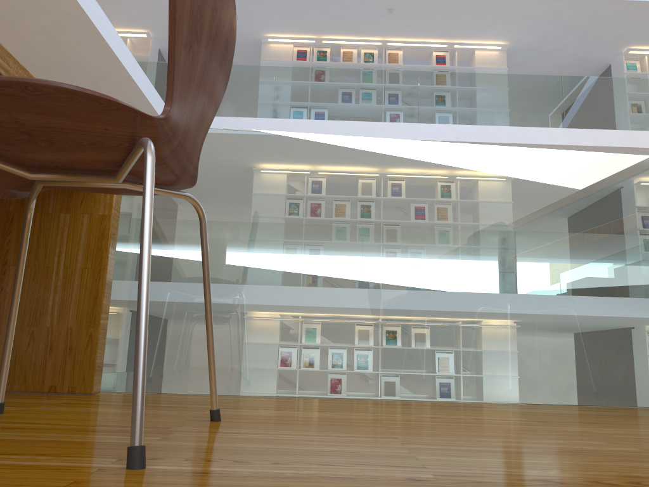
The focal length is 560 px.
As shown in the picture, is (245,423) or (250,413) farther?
(250,413)

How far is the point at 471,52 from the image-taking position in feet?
27.9

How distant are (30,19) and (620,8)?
7.04m

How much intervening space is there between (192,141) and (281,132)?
0.86 meters

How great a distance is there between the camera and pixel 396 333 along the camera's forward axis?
5.21 ft

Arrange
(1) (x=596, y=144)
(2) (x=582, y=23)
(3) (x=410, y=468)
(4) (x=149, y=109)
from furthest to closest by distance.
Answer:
(2) (x=582, y=23), (1) (x=596, y=144), (4) (x=149, y=109), (3) (x=410, y=468)

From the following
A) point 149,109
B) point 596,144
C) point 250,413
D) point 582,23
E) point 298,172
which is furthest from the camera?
point 582,23

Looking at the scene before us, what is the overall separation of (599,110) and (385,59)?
10.4 ft

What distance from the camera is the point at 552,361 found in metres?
1.61

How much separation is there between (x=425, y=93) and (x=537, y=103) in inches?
55.3

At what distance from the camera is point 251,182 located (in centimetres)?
164

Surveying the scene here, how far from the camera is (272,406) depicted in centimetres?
125

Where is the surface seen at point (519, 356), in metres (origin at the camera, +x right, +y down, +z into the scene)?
(0.56, 0.32, 1.61)

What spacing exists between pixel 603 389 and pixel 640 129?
6511mm

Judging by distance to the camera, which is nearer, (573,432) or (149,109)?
(573,432)

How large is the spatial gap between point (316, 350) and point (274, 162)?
56 cm

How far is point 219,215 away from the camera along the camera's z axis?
161 cm

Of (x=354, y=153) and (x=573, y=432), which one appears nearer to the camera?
(x=573, y=432)

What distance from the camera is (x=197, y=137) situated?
87cm

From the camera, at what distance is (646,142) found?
6.85 metres

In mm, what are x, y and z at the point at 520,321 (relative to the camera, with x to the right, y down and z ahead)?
(566, 227, 1627)

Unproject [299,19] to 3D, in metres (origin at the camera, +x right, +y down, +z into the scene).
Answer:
(-0.35, -3.14, 7.89)

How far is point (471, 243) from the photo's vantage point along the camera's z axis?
65.4 inches
